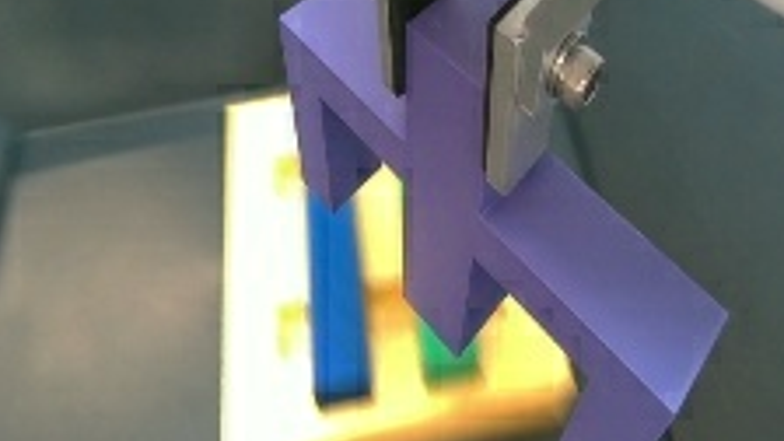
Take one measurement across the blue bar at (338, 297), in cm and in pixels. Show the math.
Real size ≈ 3.2 cm
Edges: (313, 299), (361, 296)
Apparent size = √((361 − 313)² + (299 − 296)²) = 48 px
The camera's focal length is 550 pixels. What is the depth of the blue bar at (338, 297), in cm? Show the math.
Depth = focal length × real size / apparent size = 550 × 3.2 / 48 = 36.7 cm
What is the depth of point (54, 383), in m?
0.419
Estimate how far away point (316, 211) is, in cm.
38.6
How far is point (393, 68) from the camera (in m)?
0.149
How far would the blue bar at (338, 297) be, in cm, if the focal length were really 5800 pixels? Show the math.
Depth = focal length × real size / apparent size = 5800 × 3.2 / 48 = 386.7 cm
